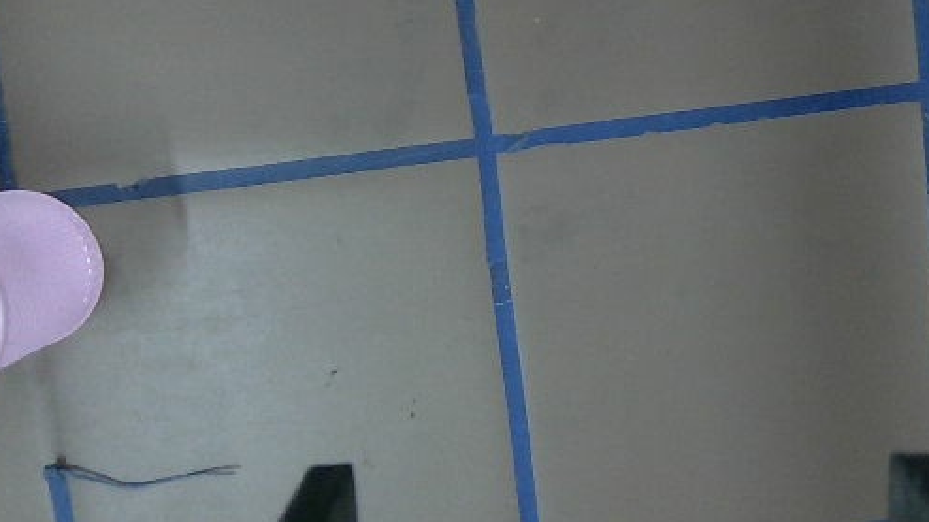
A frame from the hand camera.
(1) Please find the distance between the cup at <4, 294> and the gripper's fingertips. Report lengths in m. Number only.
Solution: 0.315
